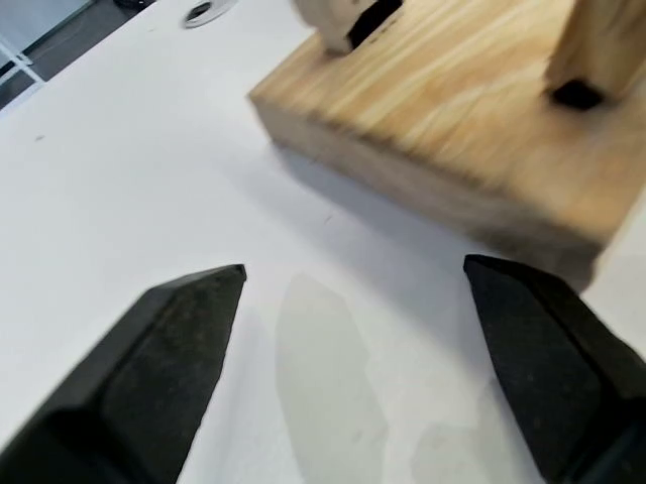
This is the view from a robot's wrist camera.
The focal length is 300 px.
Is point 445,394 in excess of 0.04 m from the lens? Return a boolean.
True
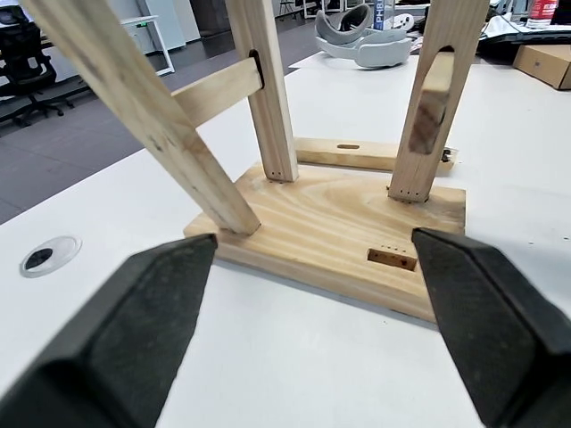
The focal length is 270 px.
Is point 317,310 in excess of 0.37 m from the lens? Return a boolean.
False
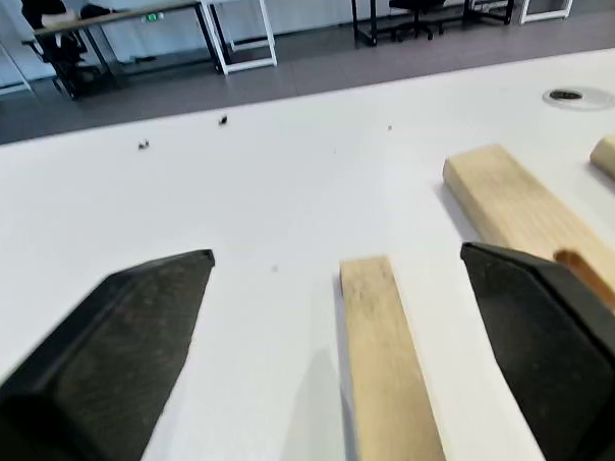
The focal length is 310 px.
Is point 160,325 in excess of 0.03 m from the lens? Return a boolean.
True
